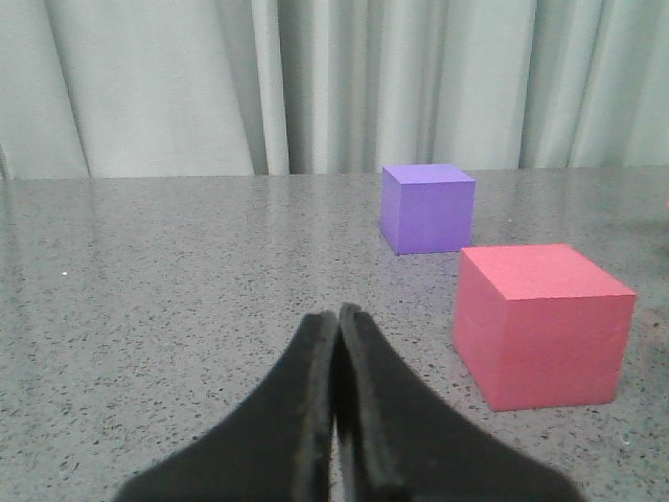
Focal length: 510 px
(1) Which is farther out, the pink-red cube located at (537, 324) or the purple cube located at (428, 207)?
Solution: purple cube
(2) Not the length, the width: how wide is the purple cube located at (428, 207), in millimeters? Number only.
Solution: 79
